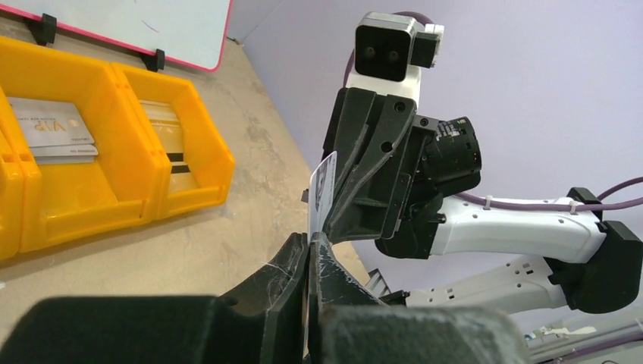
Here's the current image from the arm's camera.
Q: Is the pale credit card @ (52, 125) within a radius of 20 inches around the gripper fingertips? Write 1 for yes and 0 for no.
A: 1
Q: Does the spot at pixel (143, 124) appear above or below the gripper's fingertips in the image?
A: above
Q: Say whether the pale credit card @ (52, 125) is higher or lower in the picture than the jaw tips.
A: higher
